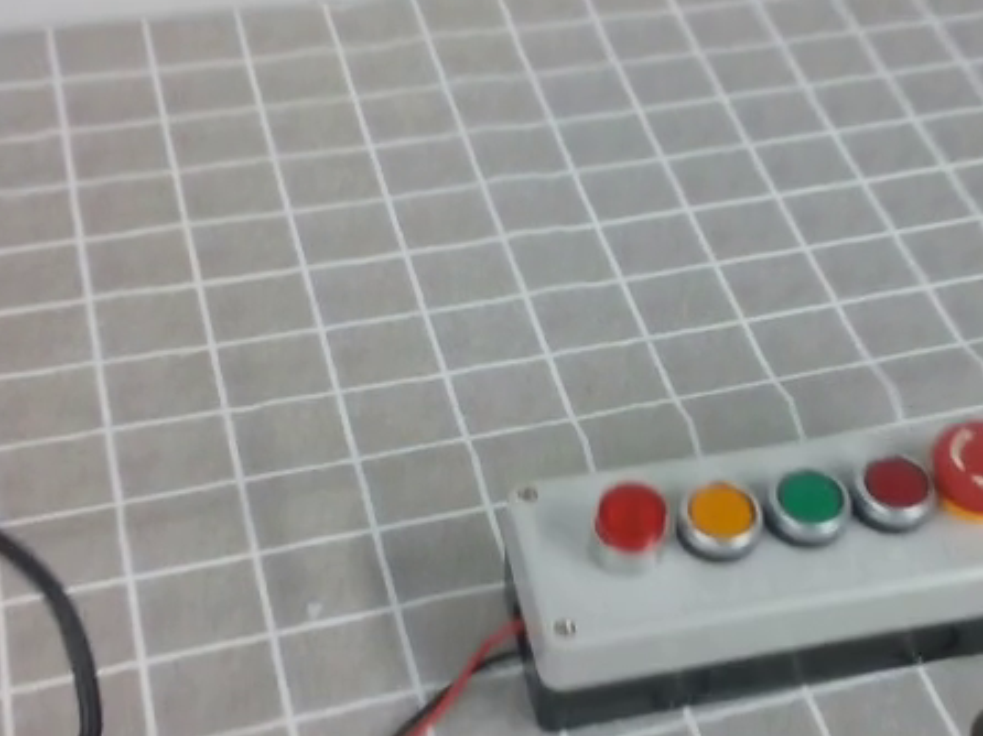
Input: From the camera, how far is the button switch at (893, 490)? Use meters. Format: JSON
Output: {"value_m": 0.469}
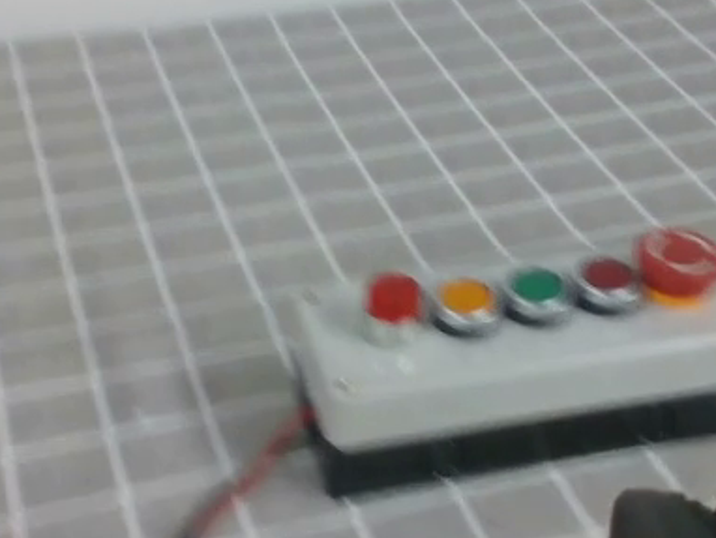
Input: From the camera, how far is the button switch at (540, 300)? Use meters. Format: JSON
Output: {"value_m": 0.486}
